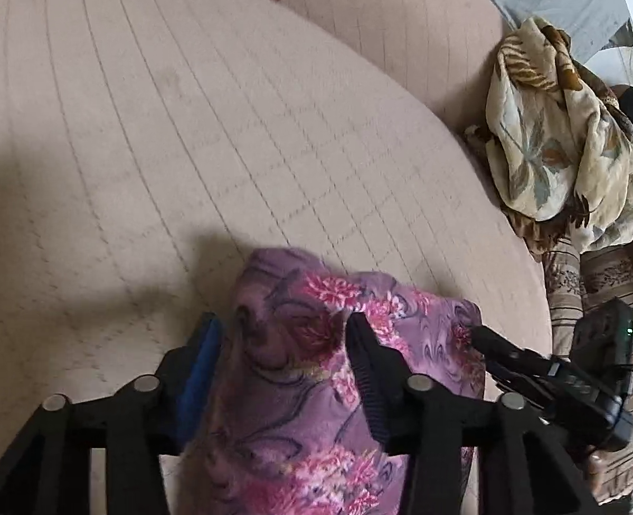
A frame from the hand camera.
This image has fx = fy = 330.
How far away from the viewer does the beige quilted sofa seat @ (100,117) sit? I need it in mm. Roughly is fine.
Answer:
Approx. 148 millimeters.
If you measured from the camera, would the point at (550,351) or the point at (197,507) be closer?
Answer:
The point at (197,507).
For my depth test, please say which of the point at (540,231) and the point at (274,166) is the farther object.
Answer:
The point at (540,231).
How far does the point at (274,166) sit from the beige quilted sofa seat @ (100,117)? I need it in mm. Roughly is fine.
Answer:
Approx. 124 millimeters.
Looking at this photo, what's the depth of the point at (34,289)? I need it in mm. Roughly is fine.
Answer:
Approx. 109 millimeters.
